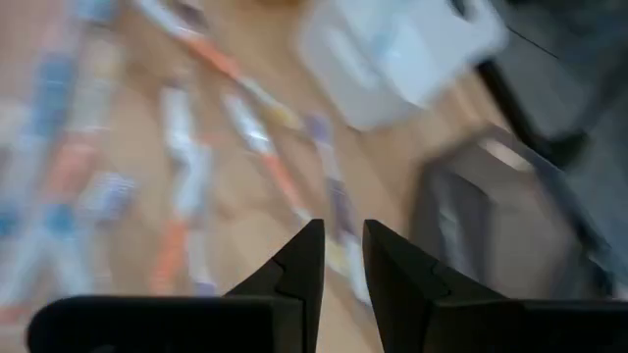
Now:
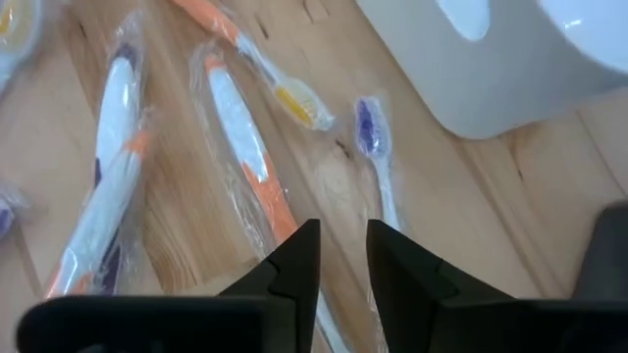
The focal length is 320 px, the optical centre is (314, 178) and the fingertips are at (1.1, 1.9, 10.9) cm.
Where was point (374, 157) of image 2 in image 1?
[323, 142]
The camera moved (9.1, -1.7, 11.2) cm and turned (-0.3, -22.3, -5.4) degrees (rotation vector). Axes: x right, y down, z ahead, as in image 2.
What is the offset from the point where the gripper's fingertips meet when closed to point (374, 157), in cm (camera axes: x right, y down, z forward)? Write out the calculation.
In image 1: (323, 142)
Lens distortion: small
Without the rotation = (323, 142) rotated by (0.3, 22.3, 5.4) degrees = (460, 144)
Disparity in x = 460 − 374 = 86 px
Pixels from centre = 460 − 314 = 146 px
Depth = (focal length × move right − pixels from centre × move ahead) ÷ disparity = (320 × 9.1 − 146 × 11.2) ÷ 86 = (2912 − 1635.2) ÷ 86 = 1276.8 ÷ 86 = 14.8 cm
Right of the camera = (x − centre x) × depth ÷ focal length = (374 − 314) × 14.8 ÷ 320 = 2.8 cm
Down from the camera = (y − centre y) × depth ÷ focal length = (157 − 178) × 14.8 ÷ 320 = -1.0 cm
Offset = (right, down, depth) − fingertips = (2.8, -1.0, 14.8) − (1.1, 1.9, 10.9) = (1.7, -2.9, 3.9) cm
Between the fingers? no
